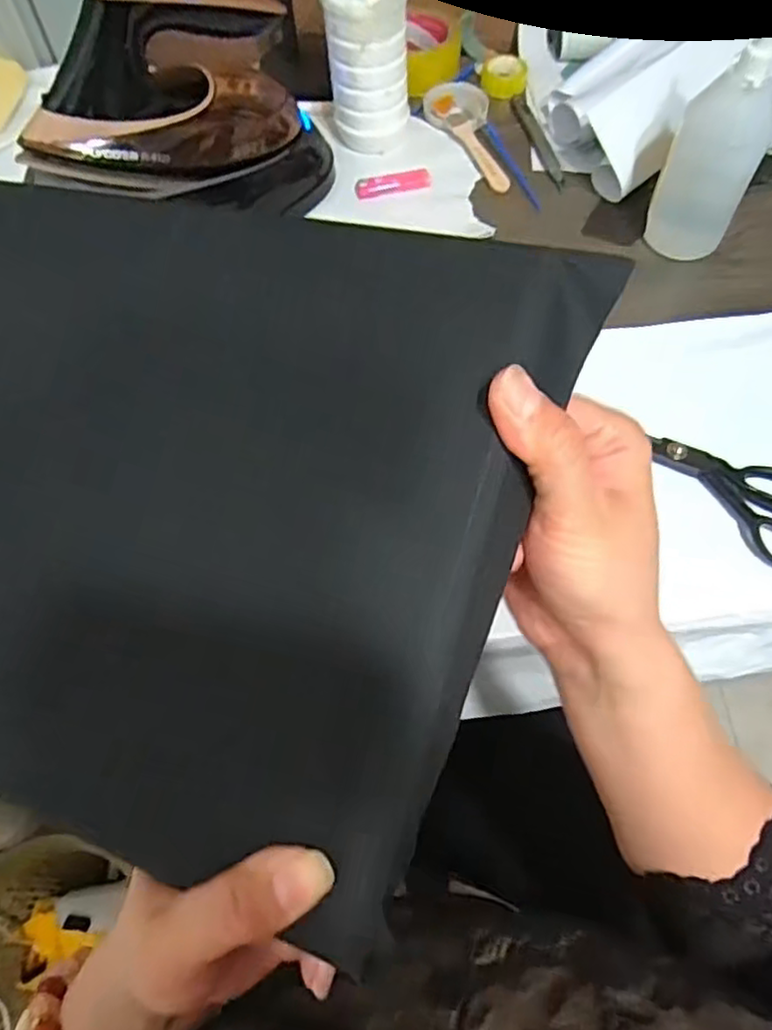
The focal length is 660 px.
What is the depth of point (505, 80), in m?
0.75
